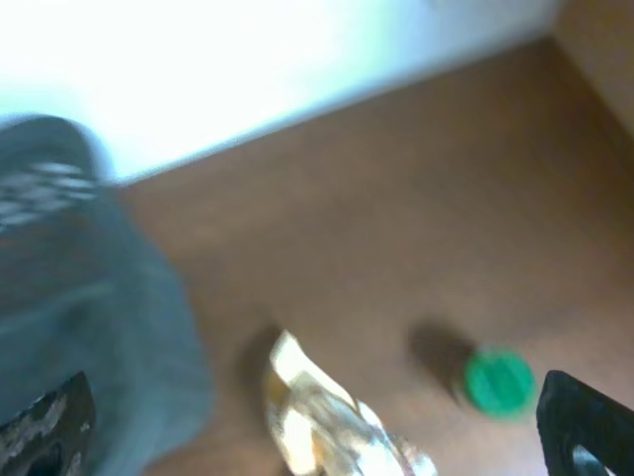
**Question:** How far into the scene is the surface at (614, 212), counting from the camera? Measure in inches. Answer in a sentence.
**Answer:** In this image, the depth of the surface at (614, 212) is roughly 22.0 inches.

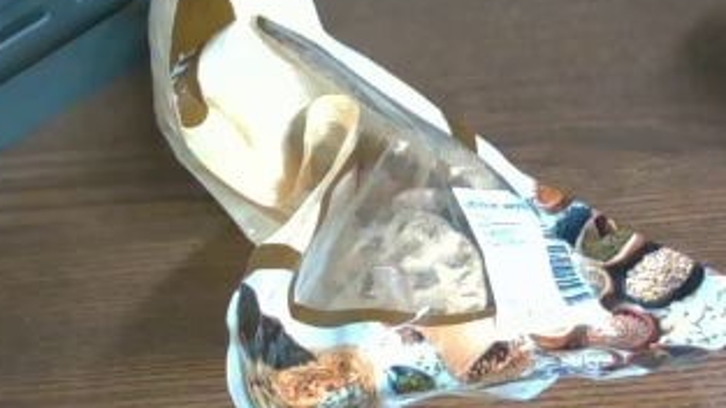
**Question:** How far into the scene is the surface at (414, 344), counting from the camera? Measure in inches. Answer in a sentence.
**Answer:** In this image, the depth of the surface at (414, 344) is roughly 6.4 inches.

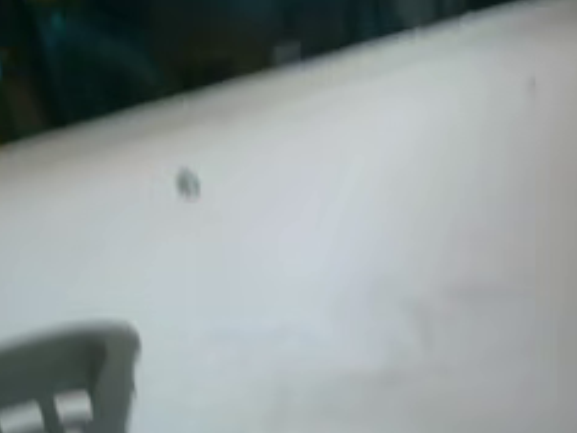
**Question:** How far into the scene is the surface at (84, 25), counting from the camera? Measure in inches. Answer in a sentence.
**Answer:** In this image, the depth of the surface at (84, 25) is roughly 25.1 inches.

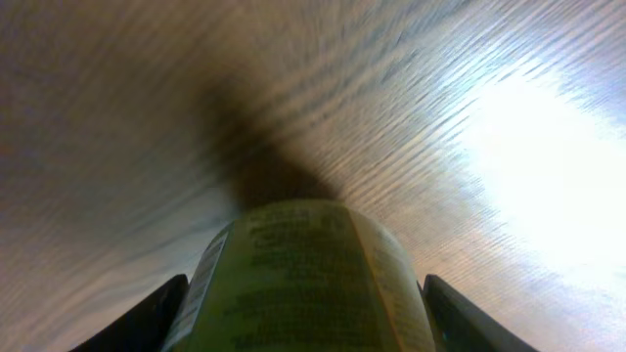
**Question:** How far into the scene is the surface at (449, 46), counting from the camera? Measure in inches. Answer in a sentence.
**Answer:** In this image, the depth of the surface at (449, 46) is roughly 3.5 inches.

